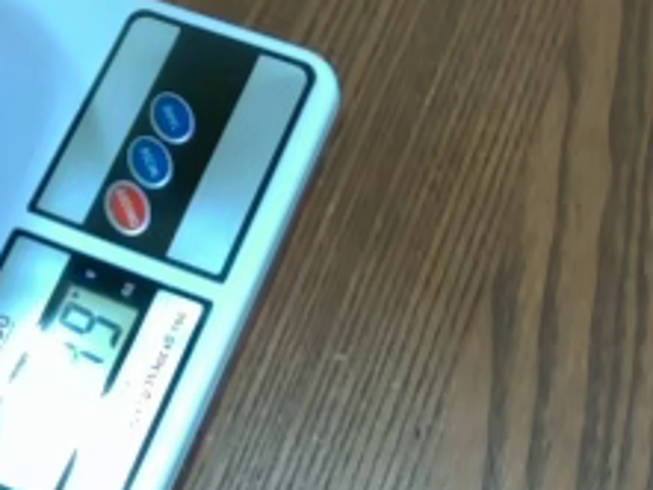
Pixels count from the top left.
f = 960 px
The distance separating the surface at [7, 337] and the surface at [335, 25] is roughly 13.3 cm.
In the depth comparison of the surface at [261, 293] and the surface at [335, 25], the closer one is the surface at [261, 293].
distance from the surface at [261, 293] to the surface at [279, 479] is roughly 5.0 cm
The z-distance from the camera to the surface at [621, 479] is 22.5 cm.
